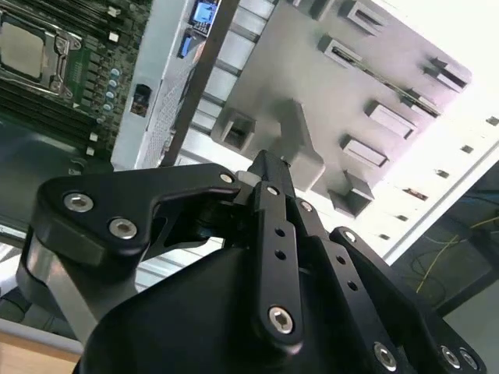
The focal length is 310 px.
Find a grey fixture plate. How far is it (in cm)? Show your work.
Pixel: (286, 66)
Endpoints: (253, 50), (417, 136)
Span in the image = sqrt((417 - 253)^2 + (136 - 50)^2) = 185 px
Physical span ≈ 21.2 cm
Distance from the camera = focal length * physical span / span in the image = 310 * 21.2 / 185 = 35.5 cm
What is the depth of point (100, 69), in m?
0.322
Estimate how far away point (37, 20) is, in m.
0.298
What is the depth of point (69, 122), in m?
0.354
